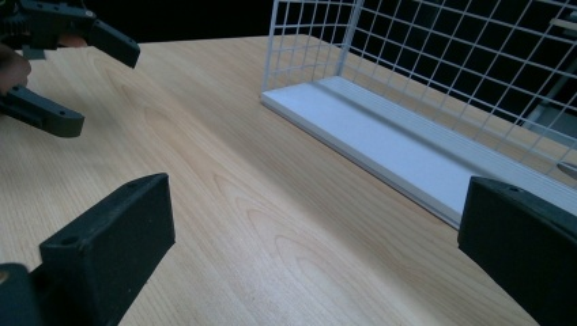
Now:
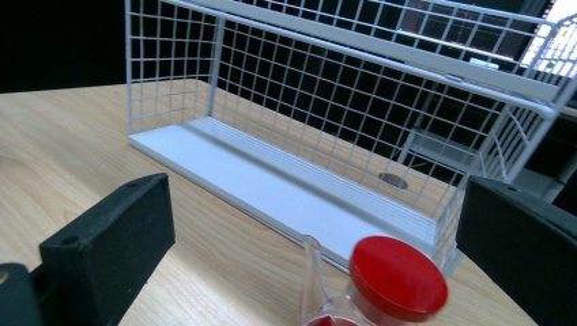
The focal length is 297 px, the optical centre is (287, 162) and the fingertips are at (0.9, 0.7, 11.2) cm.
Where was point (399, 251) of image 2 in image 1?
out of view
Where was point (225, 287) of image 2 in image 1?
[415, 299]
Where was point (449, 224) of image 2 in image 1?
out of view
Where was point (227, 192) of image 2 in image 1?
[385, 168]
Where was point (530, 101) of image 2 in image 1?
out of view
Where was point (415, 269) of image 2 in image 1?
out of view
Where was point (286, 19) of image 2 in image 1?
out of view
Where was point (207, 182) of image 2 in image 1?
[358, 153]
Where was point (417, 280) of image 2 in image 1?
out of view
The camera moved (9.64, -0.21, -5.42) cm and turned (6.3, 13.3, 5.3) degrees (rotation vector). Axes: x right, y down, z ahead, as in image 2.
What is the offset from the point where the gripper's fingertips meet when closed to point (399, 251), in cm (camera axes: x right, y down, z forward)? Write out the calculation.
Same point in image 1: out of view, so can't triangulate
Depth by eye: about 14.2 cm
Right of the camera = (x - centre x) * depth / focal length = (399 - 287) * 14.2 / 297 = 5.4 cm
Down from the camera = (y - centre y) * depth / focal length = (251 - 162) * 14.2 / 297 = 4.3 cm
From the fingertips = (right, down, depth) - fingertips = (5.4, 4.3, 14.2) - (0.9, 0.7, 11.2) = (4.5, 3.6, 3.0) cm
Would the fingertips close on that exact spot? no
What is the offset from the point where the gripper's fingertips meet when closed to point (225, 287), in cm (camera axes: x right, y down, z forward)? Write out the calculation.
Same point in image 1: (415, 299)
Lens distortion: small
Without the rotation = (415, 299) rotated by (-6.3, -13.3, -5.3) degrees = (357, 319)
Disparity in x = 357 - 225 = 132 px
Pixels from centre = 357 - 287 = 70 px
Depth = (focal length * move right - pixels from centre * move ahead) / disparity = (297 * 9.64 - 70 * (-5.42)) / 132 = (2863.08 - (-379.4)) / 132 = 3242.48 / 132 = 24.6 cm
Right of the camera = (x - centre x) * depth / focal length = (225 - 287) * 24.6 / 297 = -5.1 cm
Down from the camera = (y - centre y) * depth / focal length = (287 - 162) * 24.6 / 297 = 10.4 cm
From the fingertips = (right, down, depth) - fingertips = (-5.1, 10.4, 24.6) - (0.9, 0.7, 11.2) = (-6.0, 9.7, 13.4) cm
Would the fingertips close on that exact spot? no
